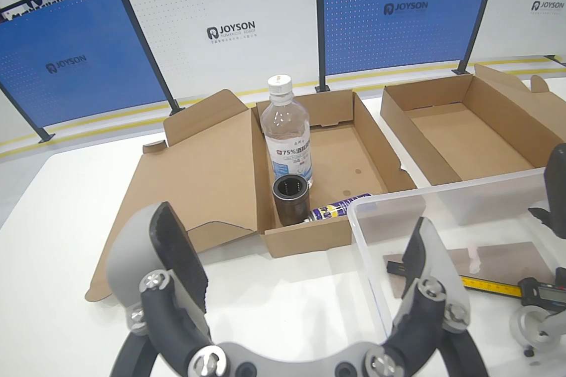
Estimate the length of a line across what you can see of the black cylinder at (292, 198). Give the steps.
Actual size ≈ 4.8 cm
Opposite edges: (274, 202), (309, 195)
Apparent size = √((309 − 274)² + (202 − 195)²) = 36 px
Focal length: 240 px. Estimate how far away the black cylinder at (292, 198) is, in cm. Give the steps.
Depth = focal length × actual size / apparent size = 240 × 4.8 / 36 = 32.0 cm
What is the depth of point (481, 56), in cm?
228.4
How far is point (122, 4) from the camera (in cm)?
169.9
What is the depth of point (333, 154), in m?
0.468
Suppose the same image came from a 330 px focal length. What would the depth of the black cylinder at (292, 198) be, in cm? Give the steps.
Depth = focal length × actual size / apparent size = 330 × 4.8 / 36 = 44.0 cm
